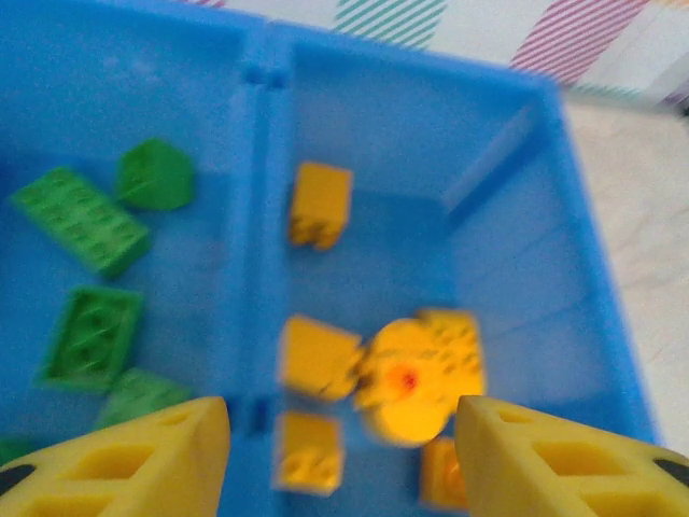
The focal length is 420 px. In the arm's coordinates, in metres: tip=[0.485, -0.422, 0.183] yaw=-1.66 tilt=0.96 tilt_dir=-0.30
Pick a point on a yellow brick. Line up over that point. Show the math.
Yellow brick: pixel (312, 455)
Where the gripper would land: (258, 451)
Offset right in the image: about 0.022 m
Offset up in the image: about -0.002 m
Image right, in the arm's axes = (cos(yaw), sin(yaw)) = (cos(-1.66), sin(-1.66)) = (-0.089, -0.996)
Image up, in the arm's axes = (-sin(yaw), cos(yaw)) = (0.996, -0.089)
Move = offset right * image right + offset up * image up = 0.022 * (-0.089, -0.996) + (-0.002) * (0.996, -0.089) = (-0.004, -0.022) m
Goal = tip + move = (0.485, -0.422) + (-0.004, -0.022) = (0.481, -0.444) m
Length of the move = sqrt((-0.004)^2 + (-0.022)^2) = 0.022 m
Already lined up (within 0.02 m)? 0.022 >= 0.02, so no
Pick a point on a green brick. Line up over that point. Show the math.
Green brick: pixel (60, 201)
Where the gripper would land: (258, 451)
Offset right in the image: about -0.120 m
Offset up in the image: about 0.121 m
Image right, in the arm's axes = (cos(yaw), sin(yaw)) = (cos(-1.66), sin(-1.66)) = (-0.089, -0.996)
Image up, in the arm's axes = (-sin(yaw), cos(yaw)) = (0.996, -0.089)
Move = offset right * image right + offset up * image up = -0.120 * (-0.089, -0.996) + 0.121 * (0.996, -0.089) = (0.131, 0.109) m
Goal = tip + move = (0.485, -0.422) + (0.131, 0.109) = (0.616, -0.313) m
Length of the move = sqrt(0.131^2 + 0.109^2) = 0.170 m
Already lined up (within 0.02 m)? 0.170 >= 0.02, so no
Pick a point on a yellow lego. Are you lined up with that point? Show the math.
Yellow lego: pixel (319, 215)
Where the gripper would land: (258, 451)
Offset right in the image: about 0.020 m
Offset up in the image: about 0.126 m
Image right, in the arm's axes = (cos(yaw), sin(yaw)) = (cos(-1.66), sin(-1.66)) = (-0.089, -0.996)
Image up, in the arm's axes = (-sin(yaw), cos(yaw)) = (0.996, -0.089)
Move = offset right * image right + offset up * image up = 0.020 * (-0.089, -0.996) + 0.126 * (0.996, -0.089) = (0.124, -0.031) m
Goal = tip + move = (0.485, -0.422) + (0.124, -0.031) = (0.609, -0.453) m
Length of the move = sqrt(0.124^2 + (-0.031)^2) = 0.128 m
Lined up (within 0.02 m)? 0.128 >= 0.02, so no
